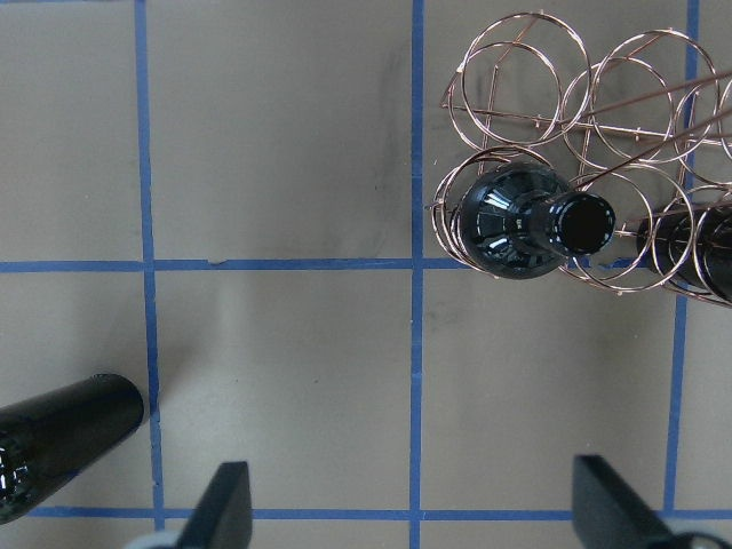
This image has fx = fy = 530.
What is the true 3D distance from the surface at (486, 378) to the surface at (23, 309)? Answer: approx 43.4 cm
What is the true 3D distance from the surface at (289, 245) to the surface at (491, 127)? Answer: approx 20.8 cm
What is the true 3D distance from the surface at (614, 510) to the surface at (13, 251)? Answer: approx 53.7 cm
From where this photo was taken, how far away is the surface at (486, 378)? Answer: Roughly 49.0 cm.
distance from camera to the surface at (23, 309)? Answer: Close to 49.3 cm.
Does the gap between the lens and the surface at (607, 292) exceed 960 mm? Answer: no
